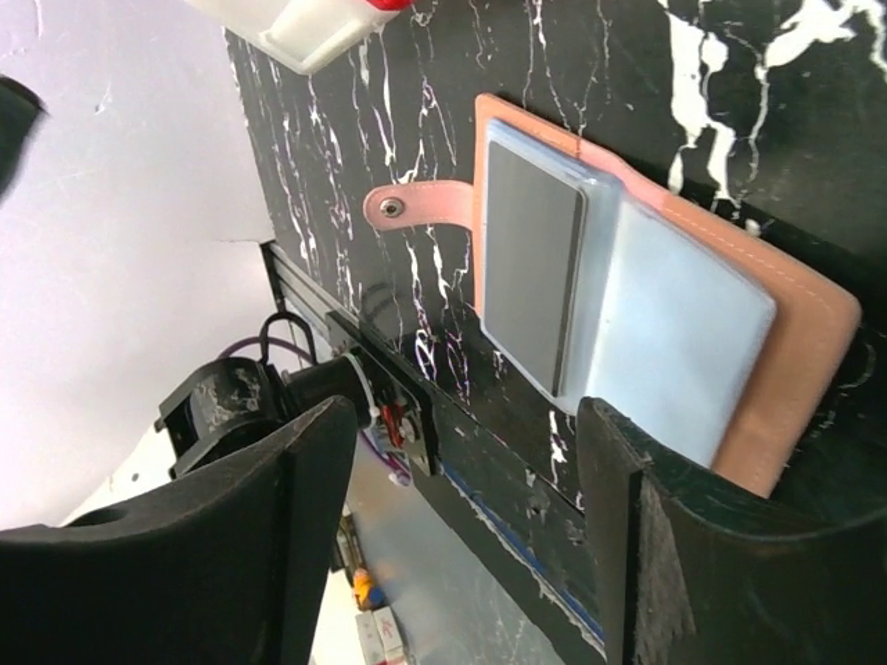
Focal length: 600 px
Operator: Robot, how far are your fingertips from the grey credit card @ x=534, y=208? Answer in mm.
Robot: 86 millimetres
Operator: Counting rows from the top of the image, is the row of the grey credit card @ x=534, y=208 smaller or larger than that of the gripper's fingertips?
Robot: smaller
